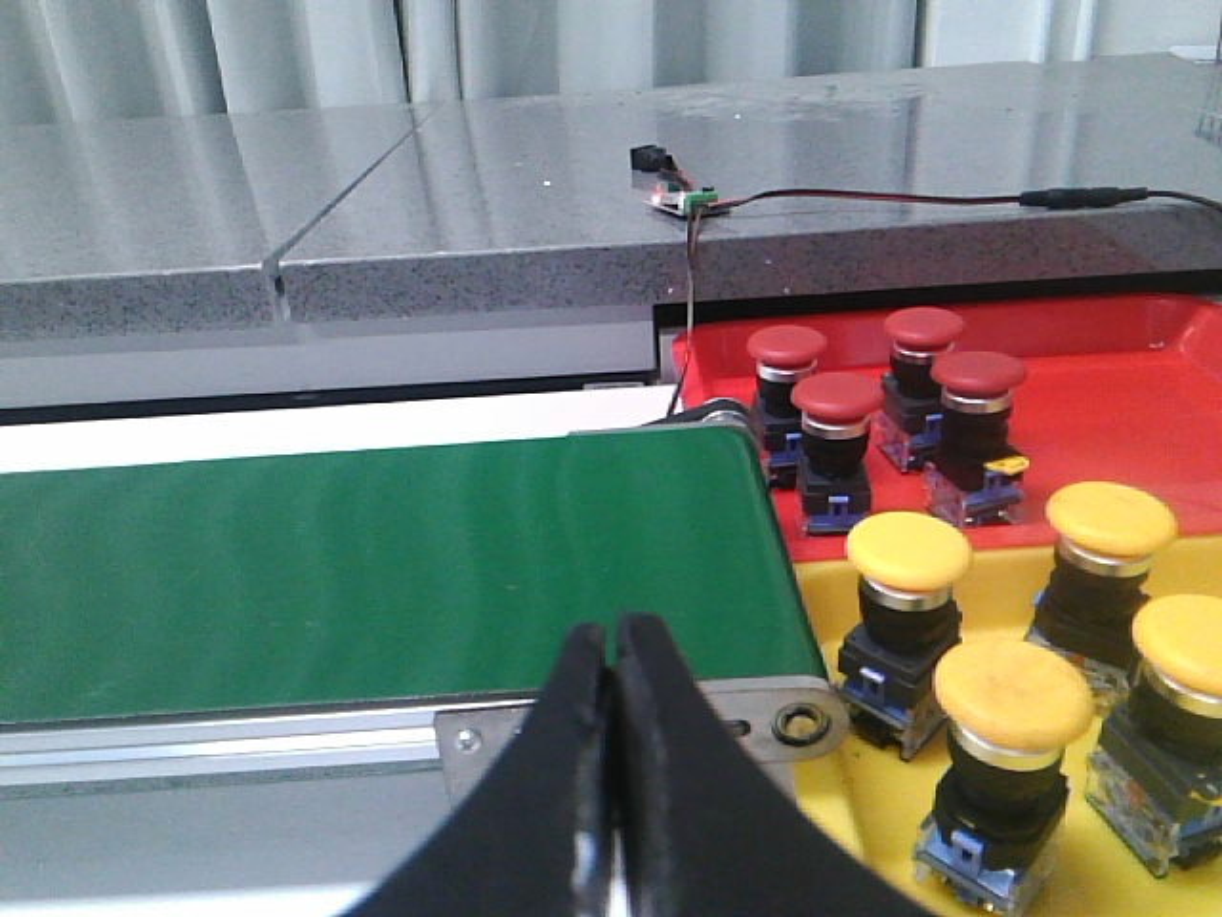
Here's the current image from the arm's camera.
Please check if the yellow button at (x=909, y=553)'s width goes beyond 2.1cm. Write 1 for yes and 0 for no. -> 1
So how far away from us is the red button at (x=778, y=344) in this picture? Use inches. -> about 18in
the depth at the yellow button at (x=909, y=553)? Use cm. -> about 29cm
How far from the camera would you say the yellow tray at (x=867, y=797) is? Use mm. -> about 308mm
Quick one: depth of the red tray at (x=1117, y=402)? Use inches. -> about 21in
